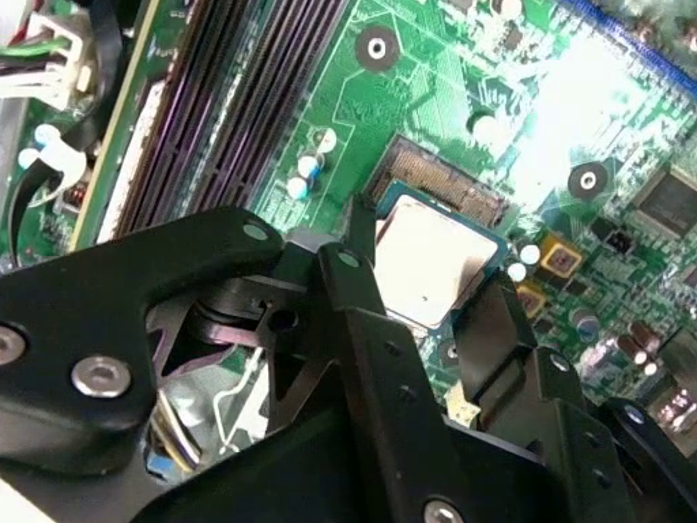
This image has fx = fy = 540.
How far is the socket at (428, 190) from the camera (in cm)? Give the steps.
Real size: about 4.1 cm
Edge pixels: (377, 162), (491, 226)
Apparent size = sqrt((491 - 377)^2 + (226 - 162)^2) = 131 px
Distance from the camera = focal length * real size / apparent size = 540 * 4.1 / 131 = 16.9 cm
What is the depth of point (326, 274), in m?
0.105
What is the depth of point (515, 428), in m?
0.110
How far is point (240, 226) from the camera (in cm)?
10.6
